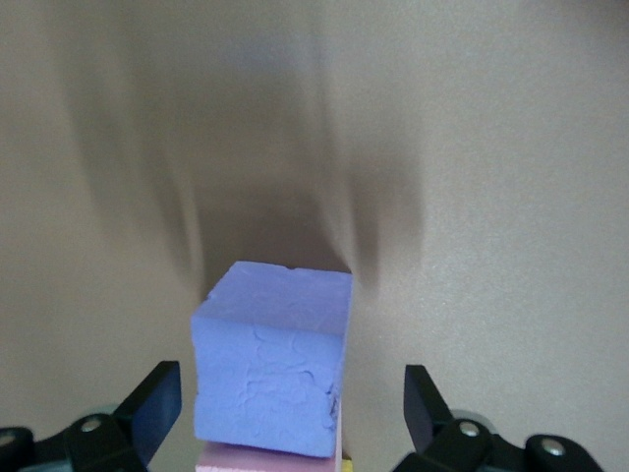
Q: how far the surface at (x=609, y=121) from the surface at (x=156, y=123)
Give it in meters. Round it. Use a full sentence.
A: The distance from the surface at (x=609, y=121) to the surface at (x=156, y=123) is 0.20 metres.
Q: Can you tell how far the cube at (x=272, y=372) is from the camera? Give it in meters. Round it. Use a full sentence.
A: The distance between the camera and the cube at (x=272, y=372) comes out to 0.14 metres.
Q: The surface at (x=581, y=279) is how far from the camera? Give it in meters. Round it. Use a full sentence.
A: In camera coordinates, the surface at (x=581, y=279) has a depth of 0.18 metres.
Q: How far do you reckon the surface at (x=395, y=434) is from the cube at (x=272, y=372)? Give it in meters. Round it. Use a full sentence.
A: The distance from the surface at (x=395, y=434) to the cube at (x=272, y=372) is 0.11 metres.
Q: what depth is the surface at (x=395, y=434) at
Give it in meters. Round it. Use a full sentence.
A: The z-distance from the camera to the surface at (x=395, y=434) is 0.22 metres.
Q: please estimate depth for the surface at (x=578, y=54)
Give it in meters. Round it. Use a full sentence.
A: The camera is separated from the surface at (x=578, y=54) by 0.15 metres.
Q: how far away is the surface at (x=336, y=131) from the camera in this shot
Give it in meters. Round it. Use a full sentence.
A: The distance between the camera and the surface at (x=336, y=131) comes out to 0.17 metres.
Q: How far does the camera sit from the surface at (x=609, y=121)? Give it in meters. Round it. Use a full sentence.
A: The picture puts the surface at (x=609, y=121) at a depth of 0.16 metres.
